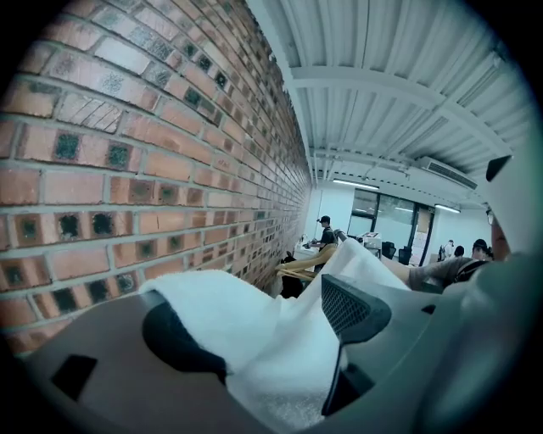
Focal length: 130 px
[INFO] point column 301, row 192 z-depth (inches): 81.3
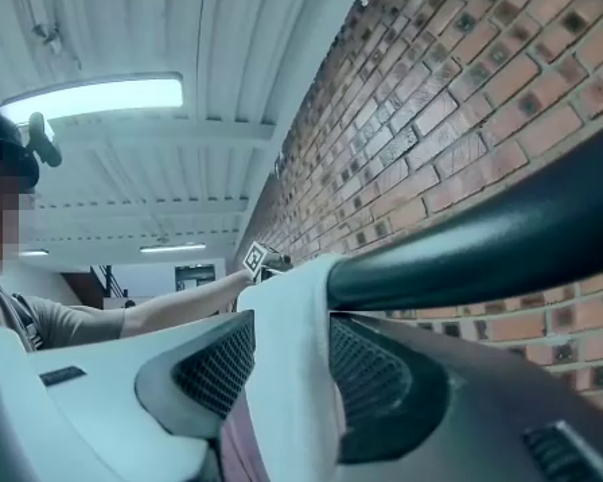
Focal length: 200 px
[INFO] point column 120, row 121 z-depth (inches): 42.1
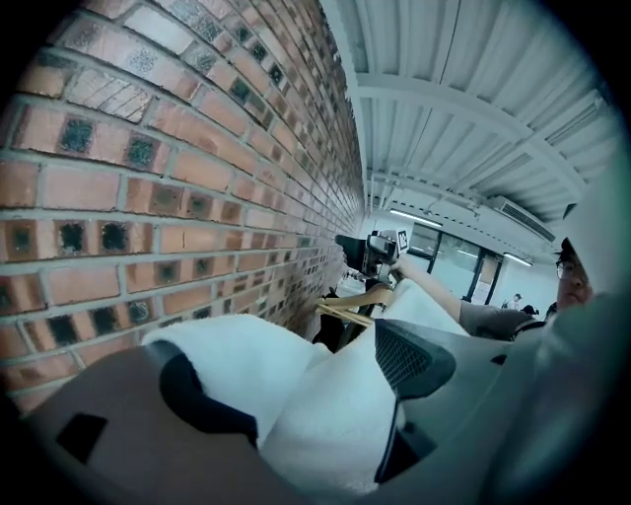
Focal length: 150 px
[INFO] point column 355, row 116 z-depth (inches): 32.4
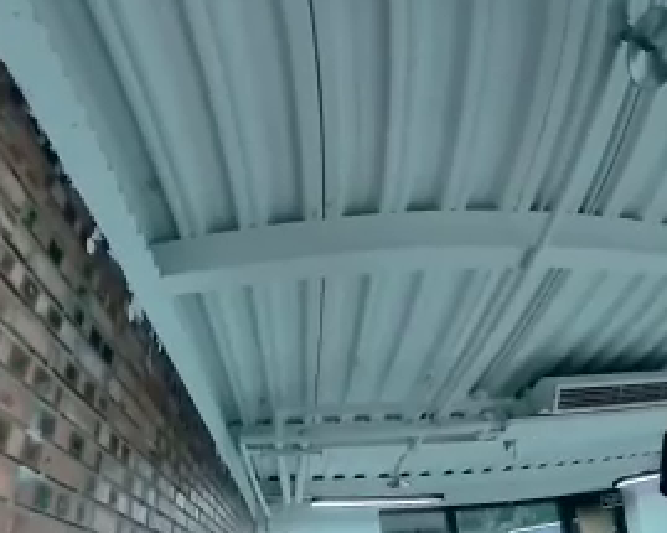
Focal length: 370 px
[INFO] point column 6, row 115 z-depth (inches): 19.5
